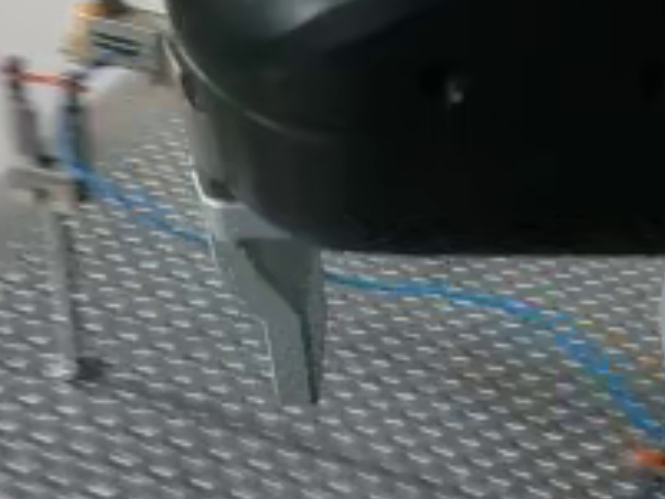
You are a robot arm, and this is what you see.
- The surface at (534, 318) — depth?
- ~57.0 cm
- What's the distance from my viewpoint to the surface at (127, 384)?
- ~51.6 cm
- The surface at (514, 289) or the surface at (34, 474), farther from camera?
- the surface at (514, 289)
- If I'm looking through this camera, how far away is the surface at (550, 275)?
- ~61.6 cm
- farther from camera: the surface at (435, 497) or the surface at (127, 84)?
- the surface at (127, 84)
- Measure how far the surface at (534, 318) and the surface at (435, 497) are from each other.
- ~14.6 cm
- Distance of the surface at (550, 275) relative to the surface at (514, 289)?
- ~3.0 cm
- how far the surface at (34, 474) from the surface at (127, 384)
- ~6.8 cm
